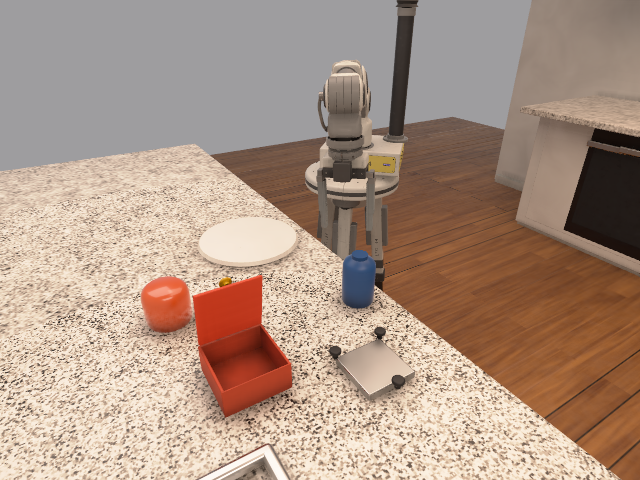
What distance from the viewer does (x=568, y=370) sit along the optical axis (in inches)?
78.75

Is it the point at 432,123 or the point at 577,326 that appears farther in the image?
the point at 432,123

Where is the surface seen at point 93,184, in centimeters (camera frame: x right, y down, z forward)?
(-82.1, -20.1, 154.1)

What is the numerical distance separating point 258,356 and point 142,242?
574mm

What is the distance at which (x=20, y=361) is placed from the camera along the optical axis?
2.509ft

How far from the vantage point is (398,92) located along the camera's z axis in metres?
1.431

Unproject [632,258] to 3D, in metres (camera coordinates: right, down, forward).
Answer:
(1.991, 0.118, 2.708)

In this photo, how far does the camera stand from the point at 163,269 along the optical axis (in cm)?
103.7

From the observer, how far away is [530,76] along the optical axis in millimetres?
3705

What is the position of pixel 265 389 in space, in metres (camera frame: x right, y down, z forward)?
(-0.087, 0.239, 0.681)

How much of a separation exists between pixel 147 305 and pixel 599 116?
2.864 m

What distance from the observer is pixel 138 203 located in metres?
1.391

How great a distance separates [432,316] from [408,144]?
3.474 meters

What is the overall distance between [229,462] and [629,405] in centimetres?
195.5

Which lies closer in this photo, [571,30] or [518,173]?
[571,30]

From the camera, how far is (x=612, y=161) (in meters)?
2.665

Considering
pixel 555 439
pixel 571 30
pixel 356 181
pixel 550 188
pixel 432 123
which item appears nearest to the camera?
pixel 555 439

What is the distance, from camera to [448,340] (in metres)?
2.180

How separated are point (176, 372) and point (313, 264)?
0.430 m

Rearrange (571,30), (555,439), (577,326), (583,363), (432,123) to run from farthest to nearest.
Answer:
(432,123) → (571,30) → (577,326) → (583,363) → (555,439)

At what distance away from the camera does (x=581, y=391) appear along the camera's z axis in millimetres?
1890

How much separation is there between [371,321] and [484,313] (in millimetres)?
1733

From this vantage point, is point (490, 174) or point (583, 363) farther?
point (490, 174)
